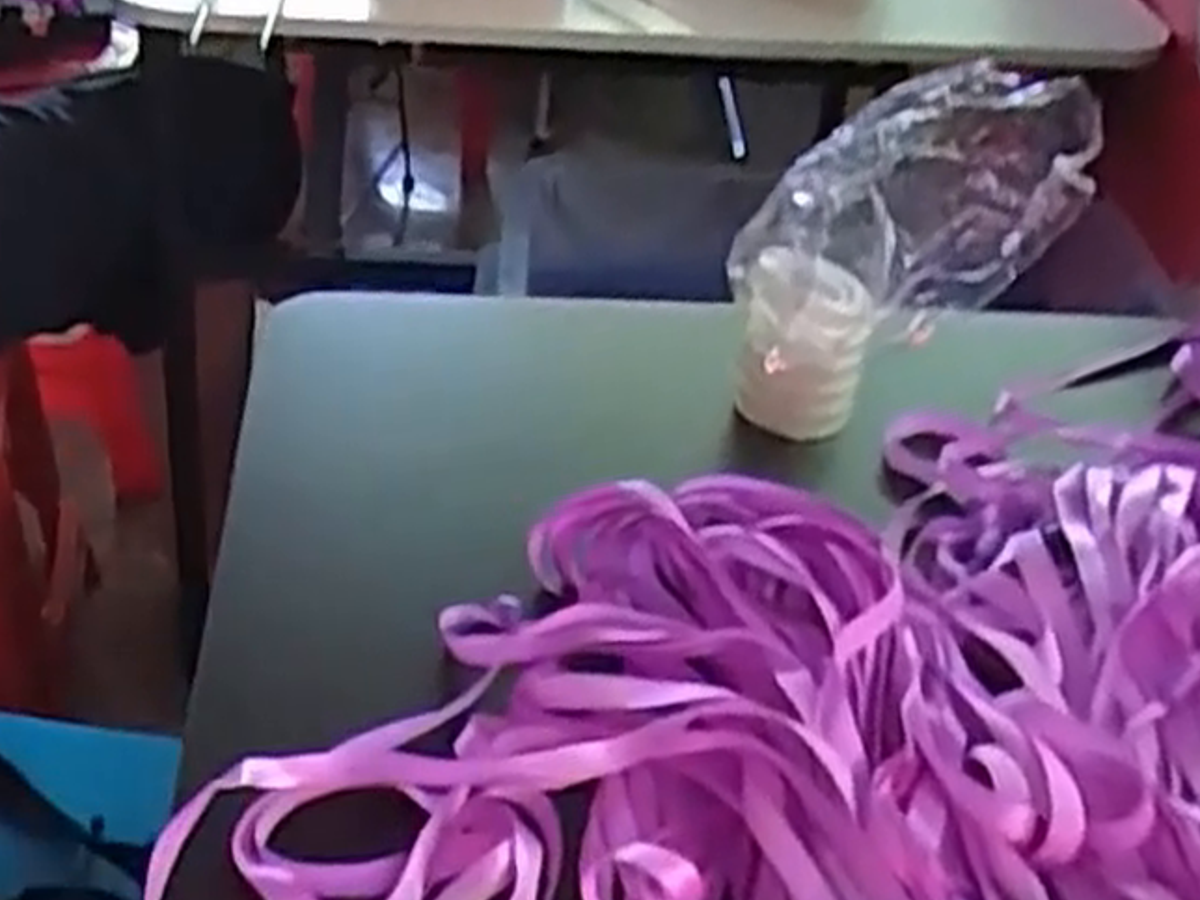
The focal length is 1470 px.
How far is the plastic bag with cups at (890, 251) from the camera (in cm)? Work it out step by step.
Edges: (735, 413), (1099, 102)
Actual span: about 18.4 cm
Apparent span = sqrt((1099 - 735)^2 + (413 - 102)^2) = 479 px
Depth = focal length * actual span / apparent span = 1470 * 18.4 / 479 = 56.5 cm
